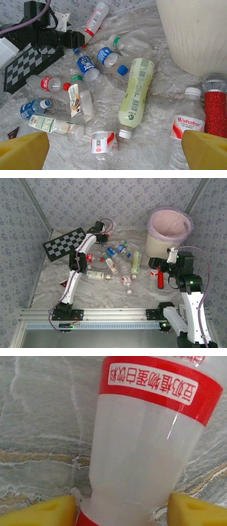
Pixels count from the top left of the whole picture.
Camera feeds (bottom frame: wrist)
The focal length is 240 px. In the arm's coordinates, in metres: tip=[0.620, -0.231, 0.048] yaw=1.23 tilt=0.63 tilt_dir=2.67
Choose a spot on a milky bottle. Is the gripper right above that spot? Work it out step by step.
Milky bottle: at (164, 423)
Where the gripper would land: (120, 508)
Gap right in the picture ≈ 0.011 m
Gap up in the picture ≈ 0.029 m
Picture right, in the arm's axes = (cos(yaw), sin(yaw)) = (cos(1.23), sin(1.23)) = (0.334, 0.942)
Picture up, in the arm's axes = (-sin(yaw), cos(yaw)) = (-0.942, 0.334)
Move = gap right * picture right + gap up * picture up = 0.011 * (0.334, 0.942) + 0.029 * (-0.942, 0.334) = (-0.024, 0.020) m
New position = tip + move = (0.620, -0.231) + (-0.024, 0.020) = (0.596, -0.211) m
Length of the move = sqrt((-0.024)^2 + 0.020^2) = 0.031 m
Lined up (within 0.02 m)? 0.031 >= 0.02, so no
